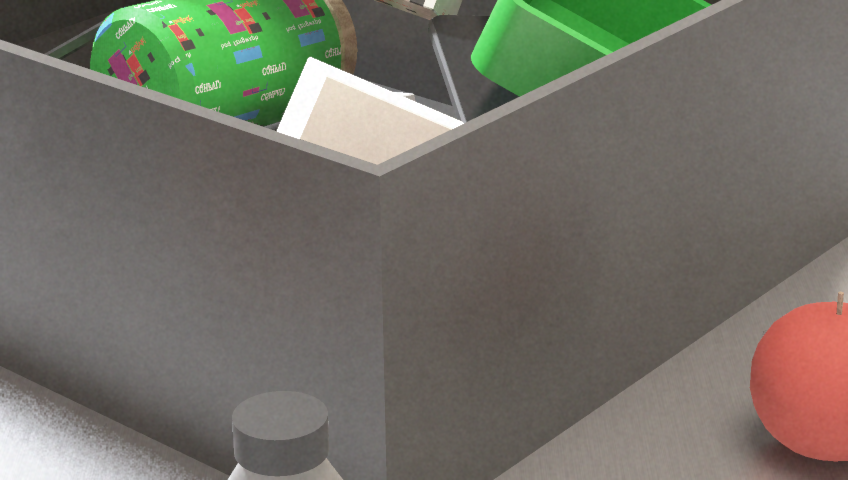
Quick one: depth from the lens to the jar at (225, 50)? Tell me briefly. About 1.110 metres.
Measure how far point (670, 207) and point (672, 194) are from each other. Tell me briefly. Around 0.006 metres, point to point.
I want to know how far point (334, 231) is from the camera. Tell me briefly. Roughly 0.776 metres.
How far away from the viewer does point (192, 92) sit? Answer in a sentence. Its depth is about 1.092 metres.
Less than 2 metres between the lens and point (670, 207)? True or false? true
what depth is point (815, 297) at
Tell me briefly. Roughly 1.023 metres from the viewpoint.
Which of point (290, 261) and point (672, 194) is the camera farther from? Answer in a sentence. Point (672, 194) is deeper.
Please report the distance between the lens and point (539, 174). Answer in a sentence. I'd say 0.834 metres.
